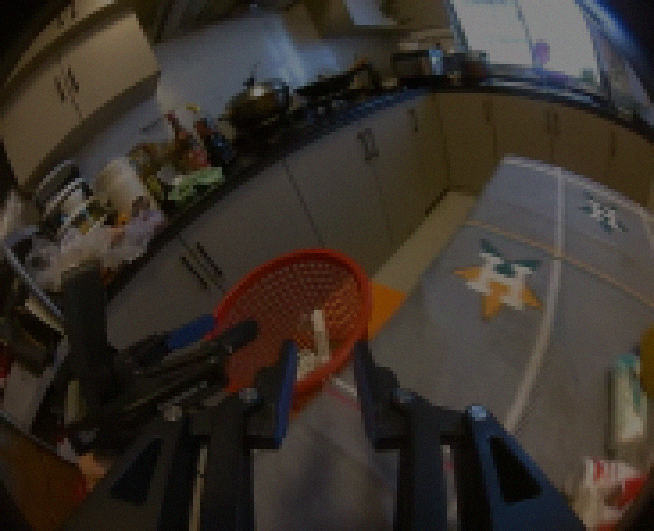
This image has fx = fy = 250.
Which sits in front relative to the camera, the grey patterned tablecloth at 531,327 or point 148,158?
grey patterned tablecloth at 531,327
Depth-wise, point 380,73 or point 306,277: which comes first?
point 306,277
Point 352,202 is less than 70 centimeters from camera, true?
no
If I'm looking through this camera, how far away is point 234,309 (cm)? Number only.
33.2
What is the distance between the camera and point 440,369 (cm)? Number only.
17.0
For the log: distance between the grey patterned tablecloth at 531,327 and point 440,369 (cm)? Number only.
9.5
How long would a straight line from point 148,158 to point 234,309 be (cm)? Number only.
75.8
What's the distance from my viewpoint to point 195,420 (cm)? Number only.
6.2
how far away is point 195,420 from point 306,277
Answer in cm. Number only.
29.3
